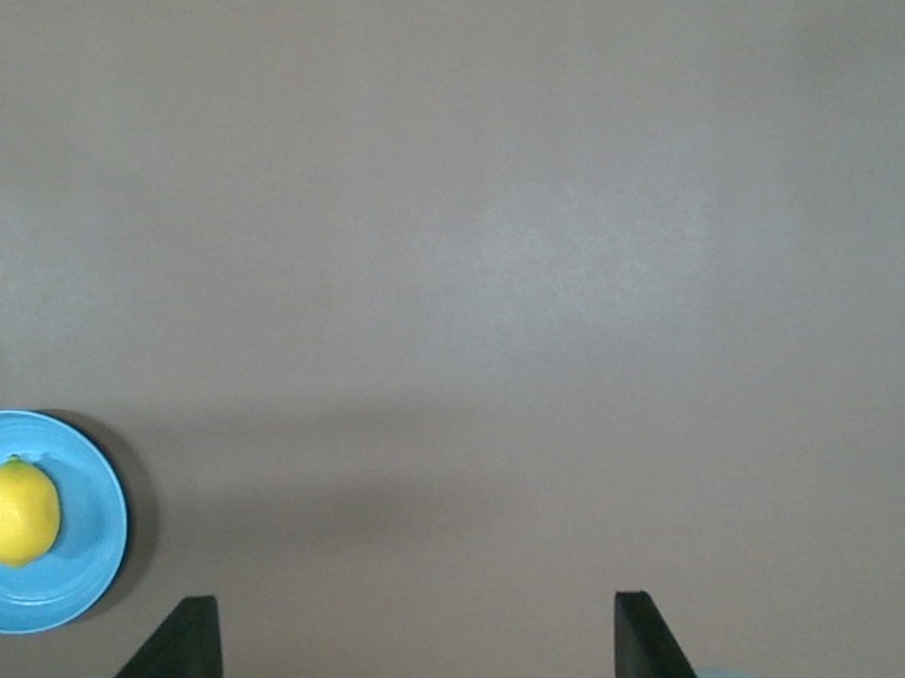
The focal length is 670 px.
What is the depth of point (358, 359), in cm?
60.1
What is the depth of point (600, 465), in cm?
60.6
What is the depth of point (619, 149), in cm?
59.2
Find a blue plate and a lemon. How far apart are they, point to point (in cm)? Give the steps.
Blue plate: at (37, 597), depth ≈ 59.6 cm
Lemon: at (14, 507), depth ≈ 54.8 cm
Offset across the image ≈ 9.3 cm
Depth offset = 59.6 - 54.8 = 4.8 cm
Straight-line distance = √(offset across the image² + depth offset²) = √(9.3² + 4.8²) = 10.5 cm
